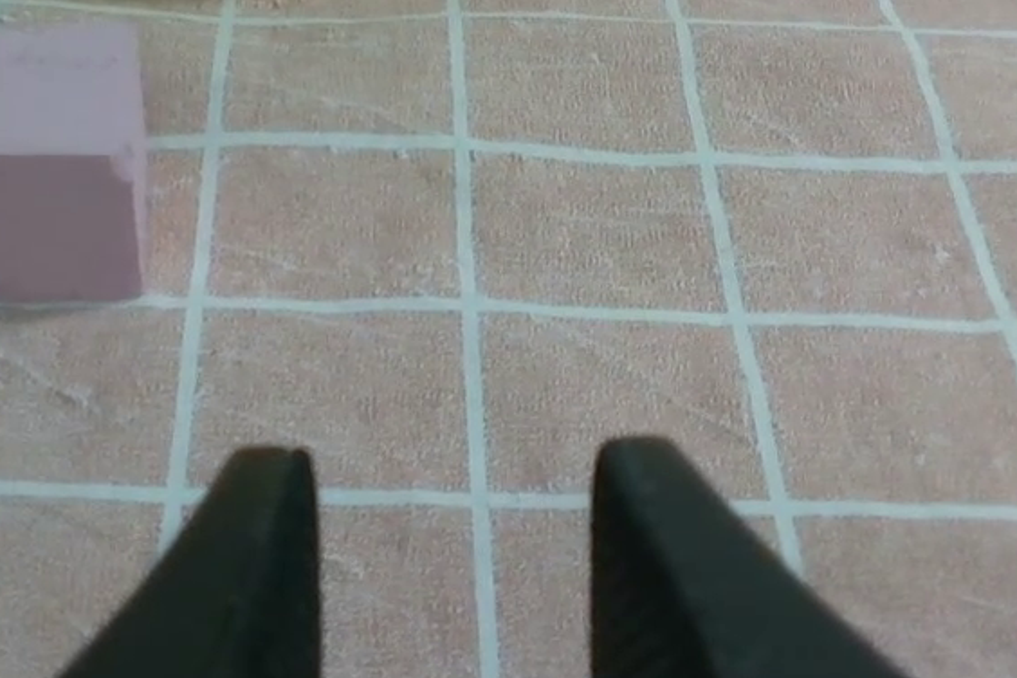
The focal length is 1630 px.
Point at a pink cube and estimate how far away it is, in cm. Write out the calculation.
Position in the image: (35, 172)
Edge pixels: (35, 29), (35, 302)
Size in the image = 302 − 29 = 273 px
Physical size ≈ 4.7 cm
Distance from the camera = focal length × physical size / size in the image = 1630 × 4.7 / 273 = 28.1 cm
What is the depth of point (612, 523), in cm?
10.5
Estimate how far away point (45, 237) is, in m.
0.275
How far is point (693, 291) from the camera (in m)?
0.294
